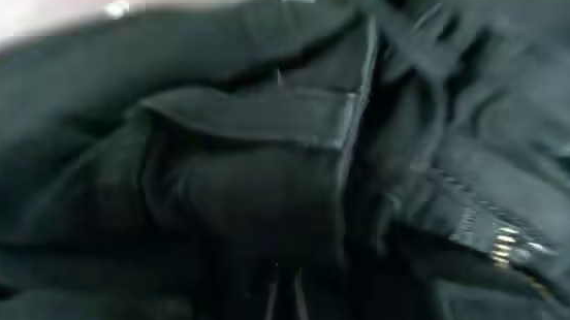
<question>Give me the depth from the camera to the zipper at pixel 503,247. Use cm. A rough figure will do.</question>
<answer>That's 13 cm.</answer>
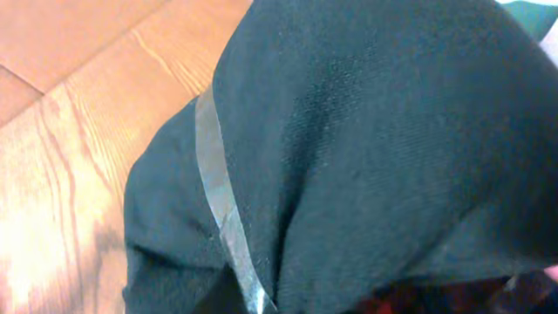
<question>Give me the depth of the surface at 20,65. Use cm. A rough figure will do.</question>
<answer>That's 61 cm.</answer>
